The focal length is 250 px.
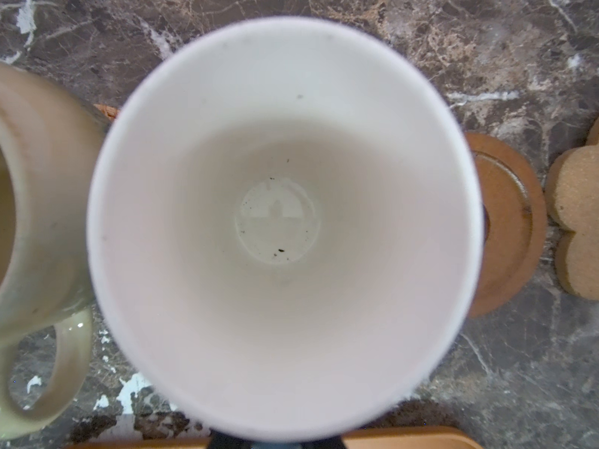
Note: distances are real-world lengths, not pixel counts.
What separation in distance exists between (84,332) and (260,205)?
112 mm

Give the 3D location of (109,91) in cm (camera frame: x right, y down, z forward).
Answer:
(-12.1, -7.9, 14.9)

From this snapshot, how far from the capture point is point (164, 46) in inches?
5.95

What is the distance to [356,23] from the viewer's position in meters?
0.165

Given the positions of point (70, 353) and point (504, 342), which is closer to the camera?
point (70, 353)

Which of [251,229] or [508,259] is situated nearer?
[251,229]

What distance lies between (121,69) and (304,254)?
0.160m

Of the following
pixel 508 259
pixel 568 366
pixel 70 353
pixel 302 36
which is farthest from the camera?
pixel 568 366

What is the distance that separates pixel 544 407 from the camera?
0.196 metres

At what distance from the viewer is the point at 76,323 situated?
0.378 feet

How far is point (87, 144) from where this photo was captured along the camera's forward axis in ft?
0.268

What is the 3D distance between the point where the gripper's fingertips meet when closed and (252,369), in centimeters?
2.8

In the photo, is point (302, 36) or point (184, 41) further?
point (184, 41)

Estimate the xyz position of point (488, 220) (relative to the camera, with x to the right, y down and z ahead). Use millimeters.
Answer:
(119, -2, 174)

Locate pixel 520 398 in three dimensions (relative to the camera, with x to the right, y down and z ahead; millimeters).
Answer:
(153, 114, 193)

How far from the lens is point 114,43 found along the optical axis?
147mm

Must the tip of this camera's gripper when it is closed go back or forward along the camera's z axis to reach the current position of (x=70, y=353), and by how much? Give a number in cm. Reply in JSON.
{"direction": "forward", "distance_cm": 2.0}

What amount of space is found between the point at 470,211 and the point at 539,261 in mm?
185

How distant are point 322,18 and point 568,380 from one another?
28.5 centimetres

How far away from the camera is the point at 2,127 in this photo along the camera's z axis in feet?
0.199

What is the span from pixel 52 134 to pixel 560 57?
0.279 meters

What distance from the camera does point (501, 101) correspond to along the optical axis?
0.179 metres

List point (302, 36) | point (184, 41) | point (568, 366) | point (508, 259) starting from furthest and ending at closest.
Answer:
point (568, 366)
point (508, 259)
point (184, 41)
point (302, 36)

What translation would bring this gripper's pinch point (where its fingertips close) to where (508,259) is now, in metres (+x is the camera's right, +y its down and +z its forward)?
(0.143, -0.030, 0.082)

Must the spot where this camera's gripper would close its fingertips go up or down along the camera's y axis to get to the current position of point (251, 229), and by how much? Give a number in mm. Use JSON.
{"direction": "up", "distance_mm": 48}

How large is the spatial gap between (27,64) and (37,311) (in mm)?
163

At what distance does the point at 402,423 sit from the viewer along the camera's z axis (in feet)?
0.604
